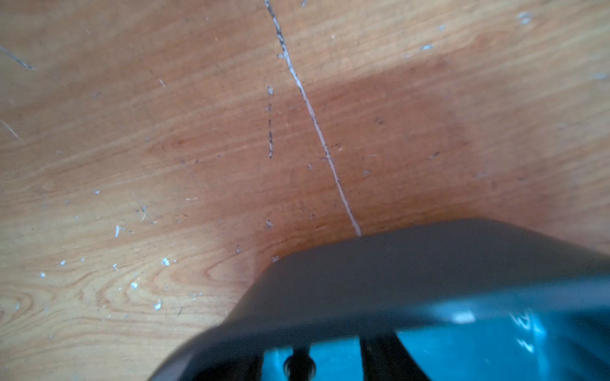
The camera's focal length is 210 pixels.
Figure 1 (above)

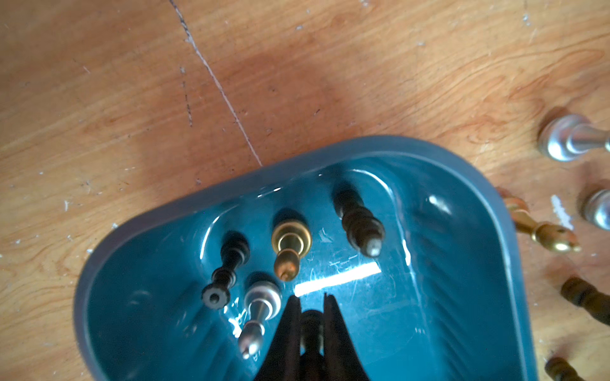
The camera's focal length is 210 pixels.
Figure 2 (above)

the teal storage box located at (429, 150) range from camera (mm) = 65
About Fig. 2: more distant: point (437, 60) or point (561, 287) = point (561, 287)
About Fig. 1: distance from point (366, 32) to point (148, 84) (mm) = 108
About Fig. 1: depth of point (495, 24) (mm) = 85
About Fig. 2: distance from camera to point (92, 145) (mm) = 132
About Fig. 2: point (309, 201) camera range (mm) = 134
